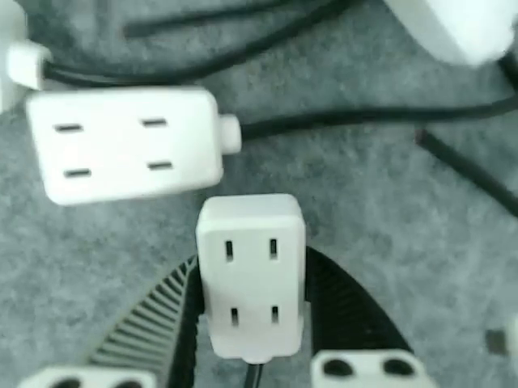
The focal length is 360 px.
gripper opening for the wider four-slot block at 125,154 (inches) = 1.2
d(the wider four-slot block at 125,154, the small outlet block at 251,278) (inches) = 1.9
